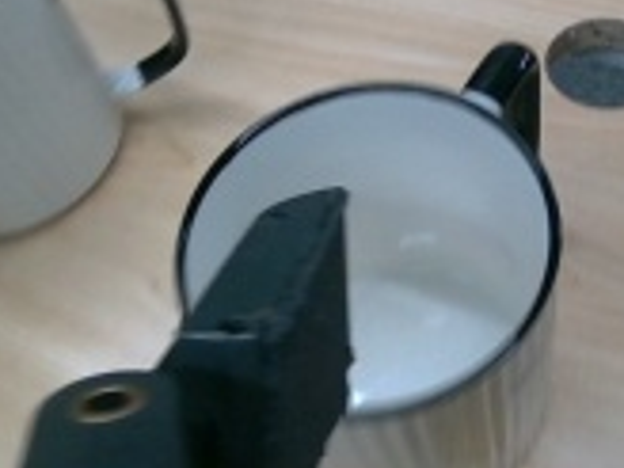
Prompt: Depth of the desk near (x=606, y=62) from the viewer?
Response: The camera is separated from the desk near (x=606, y=62) by 320 mm.

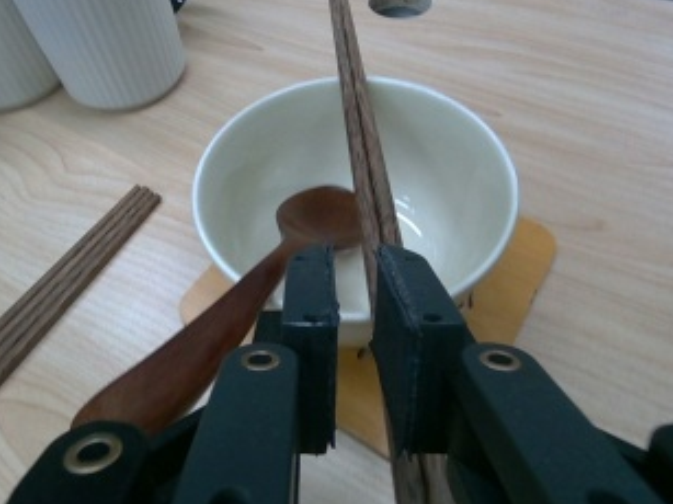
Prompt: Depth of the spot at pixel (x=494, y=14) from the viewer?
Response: The camera is separated from the spot at pixel (x=494, y=14) by 365 mm.

